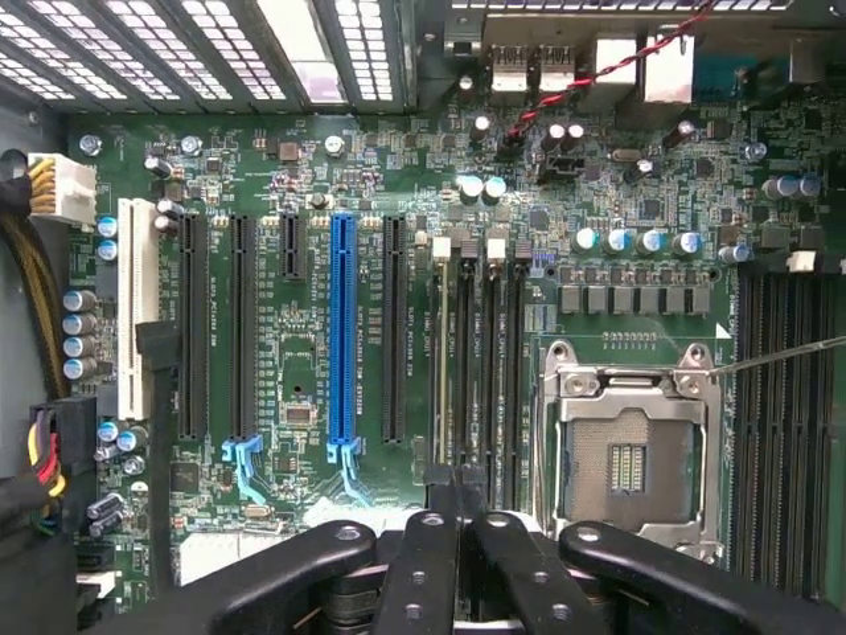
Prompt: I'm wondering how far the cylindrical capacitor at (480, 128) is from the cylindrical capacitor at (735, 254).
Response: Around 111 mm.

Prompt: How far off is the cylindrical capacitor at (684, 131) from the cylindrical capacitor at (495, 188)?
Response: Best guess: 75 mm.

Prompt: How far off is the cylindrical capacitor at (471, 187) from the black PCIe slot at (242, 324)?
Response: Just about 105 mm.

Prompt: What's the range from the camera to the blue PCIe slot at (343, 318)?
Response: 206 mm.

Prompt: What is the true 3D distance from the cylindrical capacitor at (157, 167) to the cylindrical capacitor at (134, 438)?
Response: Approximately 108 mm.

